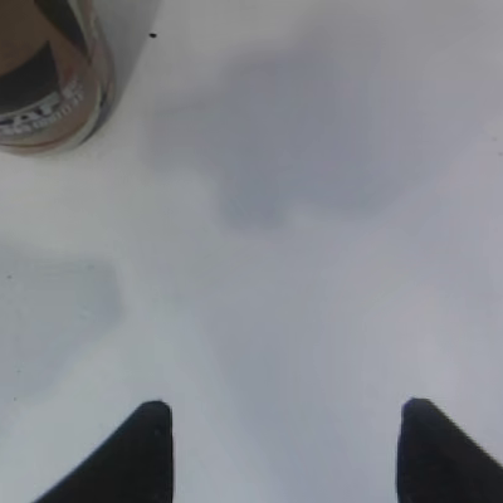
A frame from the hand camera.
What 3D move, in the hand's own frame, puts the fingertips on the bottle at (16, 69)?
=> Left by 6.4cm / up by 6.7cm / forward by 5.5cm
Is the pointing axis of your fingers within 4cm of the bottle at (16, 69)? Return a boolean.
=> False
